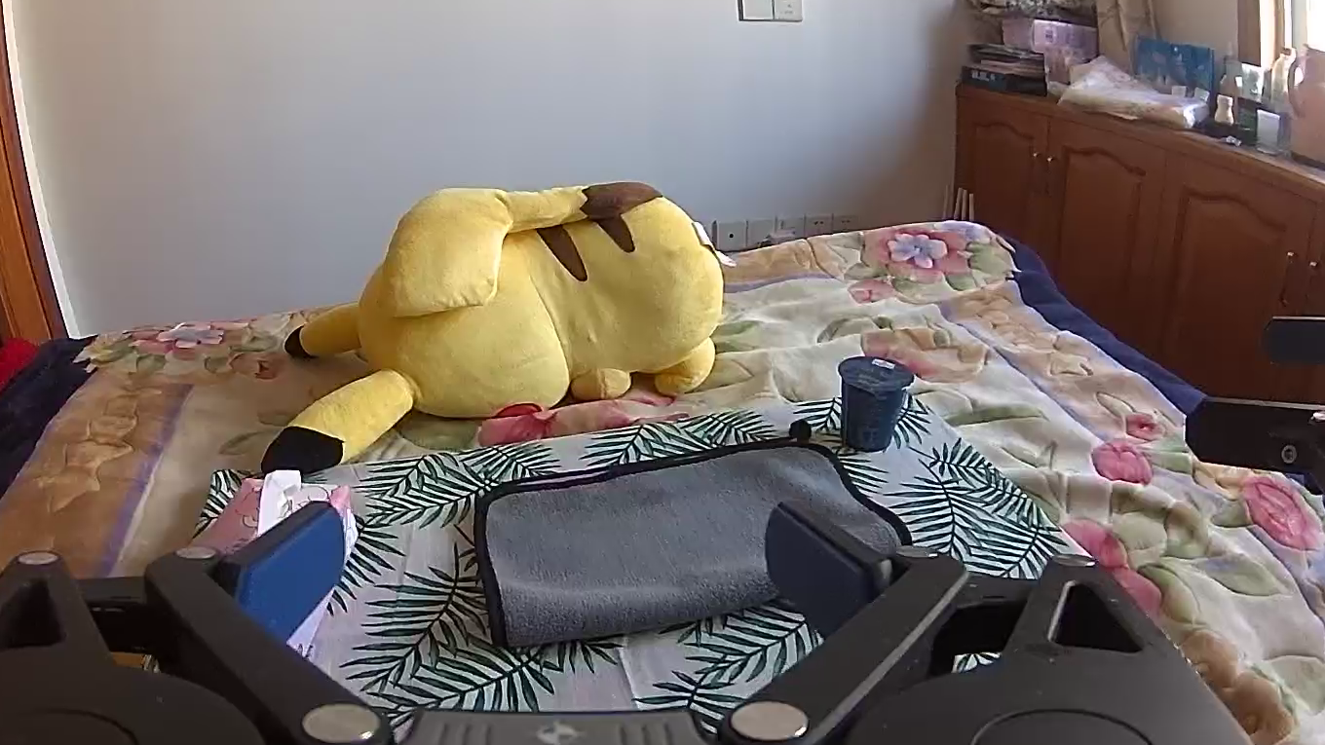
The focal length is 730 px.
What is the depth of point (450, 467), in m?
0.601
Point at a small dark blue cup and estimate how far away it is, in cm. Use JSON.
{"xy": [875, 387], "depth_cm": 55.5}
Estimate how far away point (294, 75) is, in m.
1.476
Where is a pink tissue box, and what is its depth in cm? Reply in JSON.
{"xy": [1065, 43], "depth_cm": 133.6}
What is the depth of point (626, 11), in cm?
151.9
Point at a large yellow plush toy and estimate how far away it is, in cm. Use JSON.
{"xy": [502, 298], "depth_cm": 68.1}
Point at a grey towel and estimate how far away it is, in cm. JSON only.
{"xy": [631, 549], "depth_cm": 47.7}
